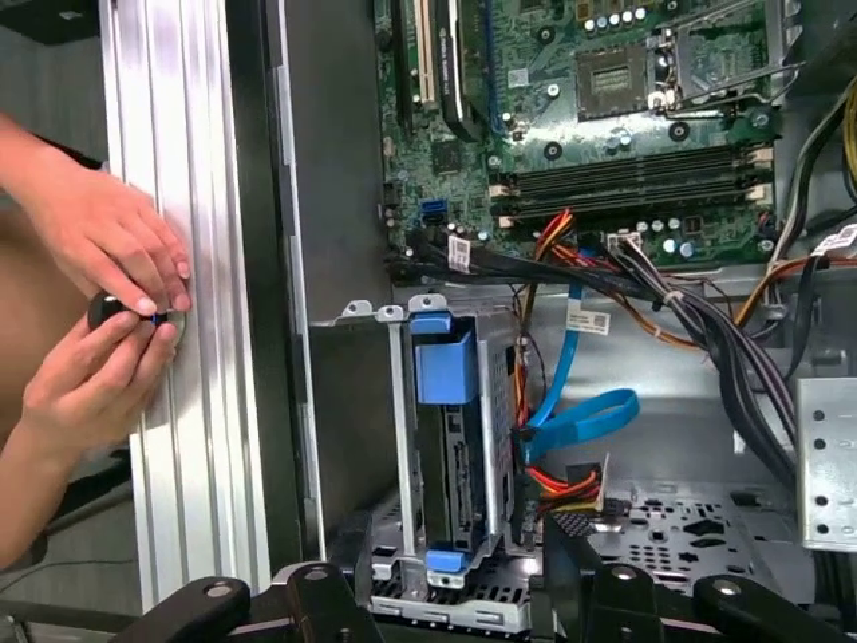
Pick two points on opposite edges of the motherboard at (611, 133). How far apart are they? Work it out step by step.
Physical size ≈ 24.9 cm
Edge pixels: (383, 133), (777, 133)
Size in pixels = 777 - 383 = 394 px
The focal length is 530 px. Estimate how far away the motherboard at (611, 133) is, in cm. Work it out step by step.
Depth = focal length × physical size / size in pixels = 530 × 24.9 / 394 = 33.5 cm
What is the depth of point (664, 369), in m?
0.347
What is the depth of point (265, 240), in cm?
24.0
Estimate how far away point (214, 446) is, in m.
0.477
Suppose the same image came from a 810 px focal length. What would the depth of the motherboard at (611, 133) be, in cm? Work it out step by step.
Depth = focal length × physical size / size in pixels = 810 × 24.9 / 394 = 51.2 cm
